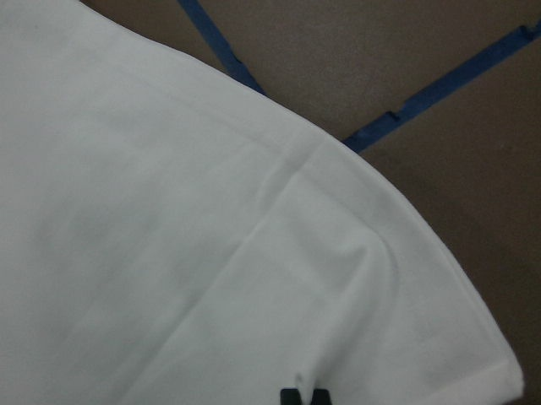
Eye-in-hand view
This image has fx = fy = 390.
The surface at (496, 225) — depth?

About 16.6 centimetres

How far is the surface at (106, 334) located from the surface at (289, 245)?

About 9.7 centimetres

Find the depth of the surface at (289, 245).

About 18.0 centimetres

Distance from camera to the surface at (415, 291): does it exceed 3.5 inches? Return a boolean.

True

